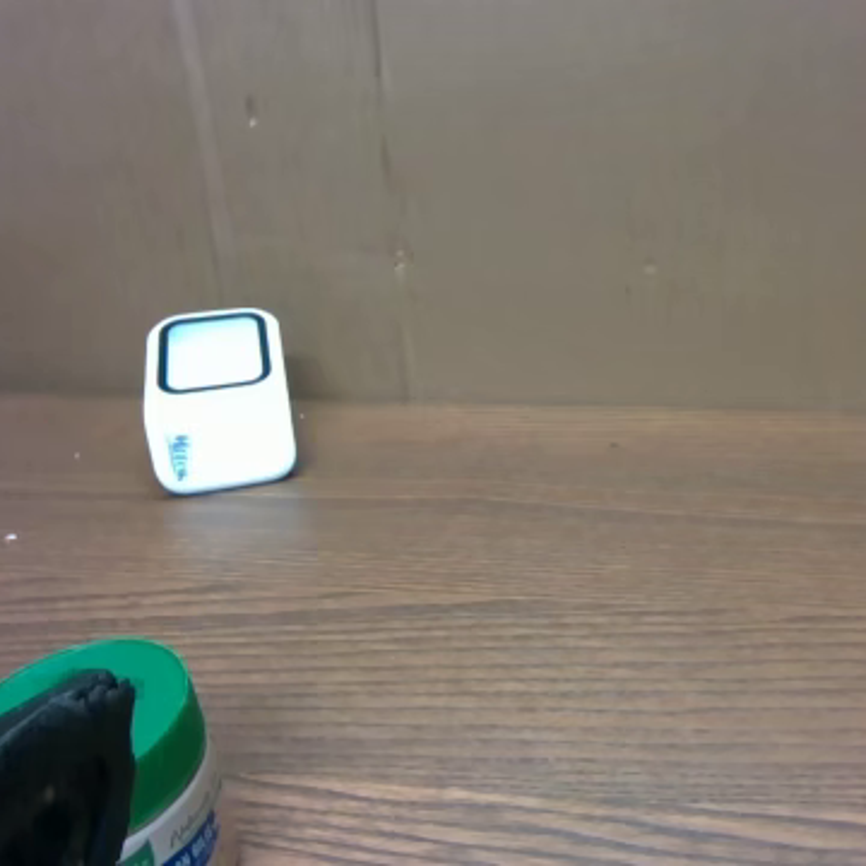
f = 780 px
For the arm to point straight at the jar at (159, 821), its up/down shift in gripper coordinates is 12.6 cm down.
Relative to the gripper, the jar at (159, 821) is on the left.
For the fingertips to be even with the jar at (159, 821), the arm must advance 8.5 cm.
